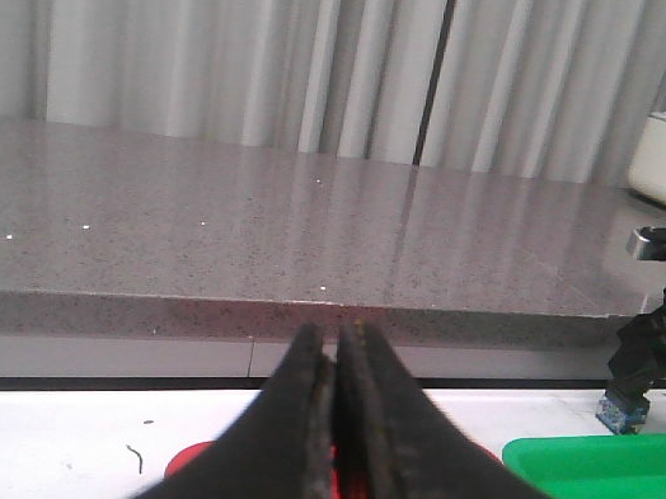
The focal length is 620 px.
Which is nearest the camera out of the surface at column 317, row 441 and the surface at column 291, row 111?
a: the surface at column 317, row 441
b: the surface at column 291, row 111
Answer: a
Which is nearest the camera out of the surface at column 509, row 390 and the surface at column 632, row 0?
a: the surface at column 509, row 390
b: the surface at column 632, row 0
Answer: a
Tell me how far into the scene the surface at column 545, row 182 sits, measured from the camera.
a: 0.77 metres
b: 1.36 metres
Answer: b
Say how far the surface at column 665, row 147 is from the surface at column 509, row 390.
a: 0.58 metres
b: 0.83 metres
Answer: b
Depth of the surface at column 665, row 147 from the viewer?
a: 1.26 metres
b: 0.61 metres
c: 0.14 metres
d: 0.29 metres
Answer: a
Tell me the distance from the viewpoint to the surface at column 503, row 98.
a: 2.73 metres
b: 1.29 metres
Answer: b
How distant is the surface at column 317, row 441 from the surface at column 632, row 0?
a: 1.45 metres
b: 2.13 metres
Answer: a
